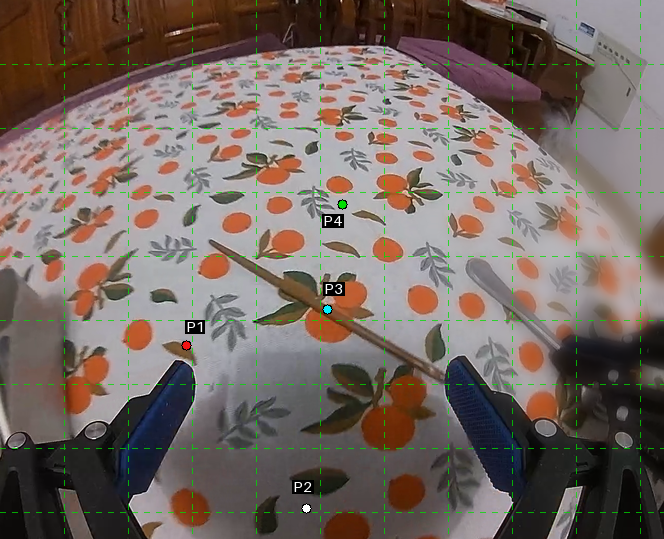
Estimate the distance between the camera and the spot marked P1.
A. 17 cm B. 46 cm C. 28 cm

A. 17 cm

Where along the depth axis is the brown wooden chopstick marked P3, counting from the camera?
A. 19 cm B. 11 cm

A. 19 cm

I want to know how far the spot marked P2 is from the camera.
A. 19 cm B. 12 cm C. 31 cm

B. 12 cm

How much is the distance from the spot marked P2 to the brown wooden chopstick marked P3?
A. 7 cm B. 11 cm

B. 11 cm

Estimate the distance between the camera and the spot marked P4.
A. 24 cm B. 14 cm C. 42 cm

A. 24 cm

